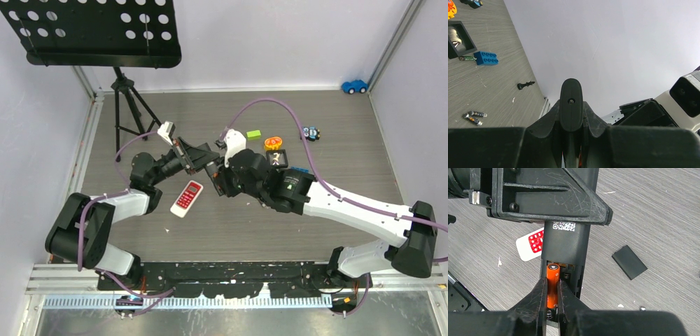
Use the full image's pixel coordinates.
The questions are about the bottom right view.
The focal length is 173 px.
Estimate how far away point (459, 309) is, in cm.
39.5
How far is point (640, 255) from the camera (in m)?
0.345
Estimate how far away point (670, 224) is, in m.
0.342
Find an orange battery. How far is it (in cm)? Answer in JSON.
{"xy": [553, 275], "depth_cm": 13.1}
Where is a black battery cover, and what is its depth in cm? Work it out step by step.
Position in the image: (629, 262)
Opposite edges: (619, 249), (639, 274)
Apparent span = sqrt((639 - 619)^2 + (274 - 249)^2) = 32 px
Physical span ≈ 6.1 cm
Distance = focal length * physical span / apparent span = 173 * 6.1 / 32 = 33.0 cm
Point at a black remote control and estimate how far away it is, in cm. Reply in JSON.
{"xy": [564, 243], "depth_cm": 14.0}
